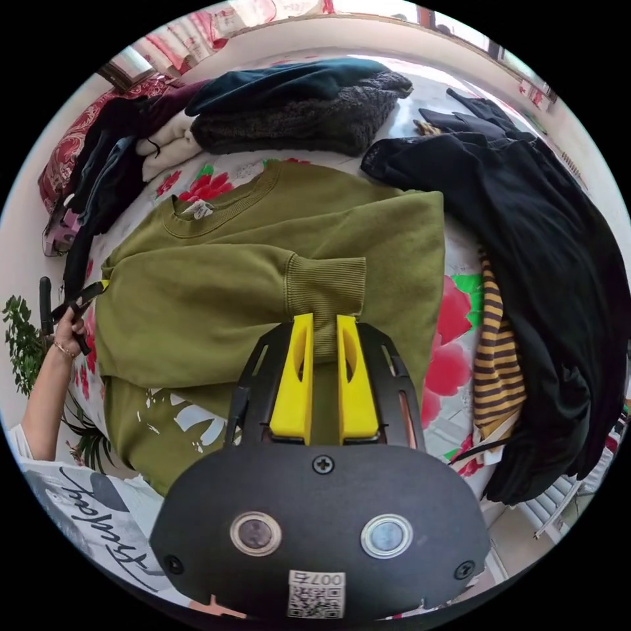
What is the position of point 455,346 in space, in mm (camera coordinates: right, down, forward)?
(139, 25, 153)

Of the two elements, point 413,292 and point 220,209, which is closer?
point 413,292

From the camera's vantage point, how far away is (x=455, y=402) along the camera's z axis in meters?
0.147

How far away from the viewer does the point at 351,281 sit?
14.5 centimetres

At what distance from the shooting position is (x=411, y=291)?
0.142 meters

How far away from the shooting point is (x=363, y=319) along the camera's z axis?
15.6 cm

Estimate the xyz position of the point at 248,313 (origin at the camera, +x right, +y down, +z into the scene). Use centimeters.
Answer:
(-6.4, -0.8, 16.5)

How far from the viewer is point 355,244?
0.155 m

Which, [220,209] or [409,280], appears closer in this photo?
[409,280]

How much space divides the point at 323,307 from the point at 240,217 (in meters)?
0.153

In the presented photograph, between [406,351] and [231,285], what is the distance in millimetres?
164

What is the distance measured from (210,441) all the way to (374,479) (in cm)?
23.4

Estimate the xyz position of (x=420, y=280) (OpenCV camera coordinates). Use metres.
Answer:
(0.087, -0.034, 0.139)

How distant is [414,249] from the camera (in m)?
0.142

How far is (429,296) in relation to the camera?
13.7cm

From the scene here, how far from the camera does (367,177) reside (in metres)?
0.178

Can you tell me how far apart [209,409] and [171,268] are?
0.173 meters

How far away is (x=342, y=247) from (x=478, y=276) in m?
0.158

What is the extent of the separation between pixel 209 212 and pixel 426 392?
1.089ft

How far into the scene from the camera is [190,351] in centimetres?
17.0
